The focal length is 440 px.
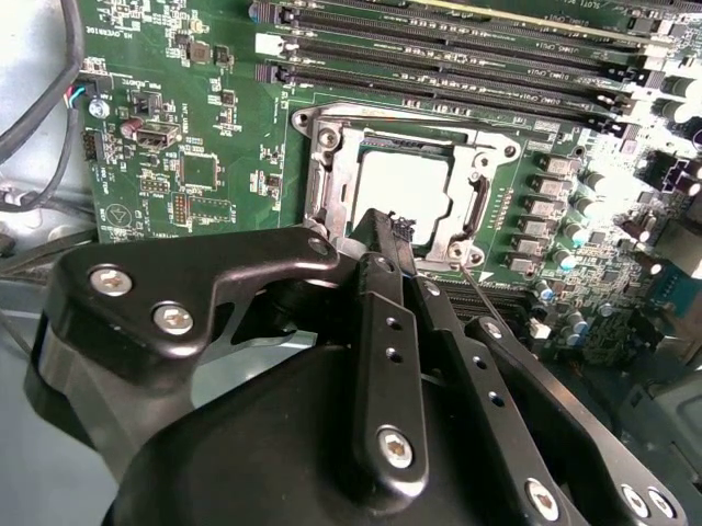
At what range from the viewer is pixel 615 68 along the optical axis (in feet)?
0.574

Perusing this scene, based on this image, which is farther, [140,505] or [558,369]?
[558,369]

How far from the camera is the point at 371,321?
0.302 ft

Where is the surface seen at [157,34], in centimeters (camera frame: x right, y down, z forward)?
(-7.7, -9.1, 17.2)

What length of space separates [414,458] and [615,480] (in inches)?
1.69

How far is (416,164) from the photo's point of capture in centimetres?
19.1

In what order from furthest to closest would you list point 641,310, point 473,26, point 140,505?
point 641,310 > point 473,26 > point 140,505

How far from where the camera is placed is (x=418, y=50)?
173 mm

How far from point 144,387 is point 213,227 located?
0.154 m

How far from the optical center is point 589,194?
205mm

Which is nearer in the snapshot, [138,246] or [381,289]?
[138,246]

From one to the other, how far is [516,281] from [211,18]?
0.188 metres

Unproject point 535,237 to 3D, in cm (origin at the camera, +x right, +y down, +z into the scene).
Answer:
(9.3, -1.2, 21.6)

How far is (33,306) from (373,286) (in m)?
0.221

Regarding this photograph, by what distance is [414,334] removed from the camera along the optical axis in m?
0.094

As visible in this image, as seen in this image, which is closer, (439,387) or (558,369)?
(439,387)

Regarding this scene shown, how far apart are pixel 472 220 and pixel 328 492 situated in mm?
168

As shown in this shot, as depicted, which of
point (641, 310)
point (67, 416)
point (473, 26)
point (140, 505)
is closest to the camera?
point (140, 505)

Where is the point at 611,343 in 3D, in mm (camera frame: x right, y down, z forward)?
(153, 48, 251)

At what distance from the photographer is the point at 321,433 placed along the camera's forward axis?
70 millimetres

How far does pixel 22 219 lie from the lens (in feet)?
0.753

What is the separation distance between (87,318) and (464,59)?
0.166 meters

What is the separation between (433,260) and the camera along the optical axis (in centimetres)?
21.5
